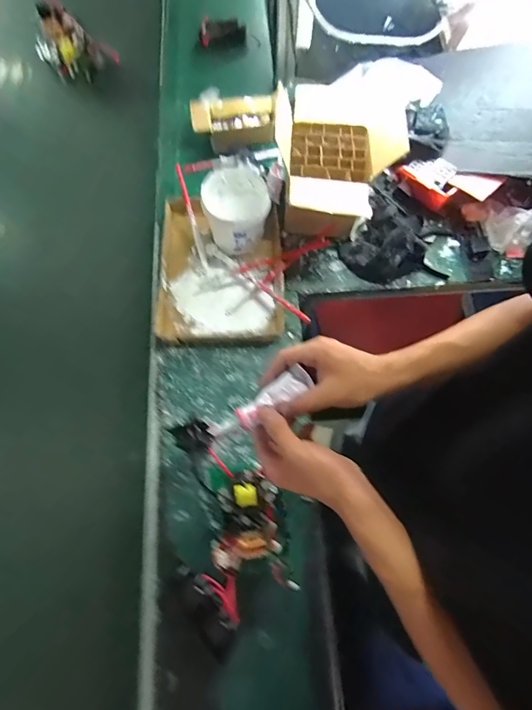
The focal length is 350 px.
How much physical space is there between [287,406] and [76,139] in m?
1.00

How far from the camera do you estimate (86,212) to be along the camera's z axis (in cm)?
103.1

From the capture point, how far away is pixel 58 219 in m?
1.02

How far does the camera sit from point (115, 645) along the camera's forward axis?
67.4 centimetres

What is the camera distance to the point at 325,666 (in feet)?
1.73

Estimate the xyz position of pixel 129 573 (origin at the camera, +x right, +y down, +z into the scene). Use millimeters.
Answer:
(-313, 499, 807)

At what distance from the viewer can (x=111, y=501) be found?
91.6 cm

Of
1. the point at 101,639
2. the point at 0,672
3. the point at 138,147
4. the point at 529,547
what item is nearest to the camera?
the point at 529,547

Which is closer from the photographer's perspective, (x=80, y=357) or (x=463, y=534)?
(x=463, y=534)

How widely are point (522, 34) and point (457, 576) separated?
1.26m

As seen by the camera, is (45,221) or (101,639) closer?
(101,639)

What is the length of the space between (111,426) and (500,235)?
42.82 inches

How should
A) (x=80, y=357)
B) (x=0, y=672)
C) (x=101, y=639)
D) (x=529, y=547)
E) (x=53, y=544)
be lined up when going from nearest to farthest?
(x=529, y=547)
(x=0, y=672)
(x=101, y=639)
(x=53, y=544)
(x=80, y=357)

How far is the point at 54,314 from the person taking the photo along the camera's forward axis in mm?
1055

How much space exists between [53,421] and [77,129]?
783 millimetres

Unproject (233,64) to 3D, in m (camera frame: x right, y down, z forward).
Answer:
(-0.091, -0.819, 0.996)

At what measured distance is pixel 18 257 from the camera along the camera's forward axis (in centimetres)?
100.6

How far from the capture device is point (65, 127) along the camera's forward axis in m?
0.93

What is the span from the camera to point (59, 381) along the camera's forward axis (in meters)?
1.02

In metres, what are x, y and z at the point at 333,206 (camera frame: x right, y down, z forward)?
(0.114, -0.250, 0.596)

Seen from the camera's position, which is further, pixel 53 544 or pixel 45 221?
pixel 45 221

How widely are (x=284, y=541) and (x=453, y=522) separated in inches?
12.61

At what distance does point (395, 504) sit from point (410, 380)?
0.12m
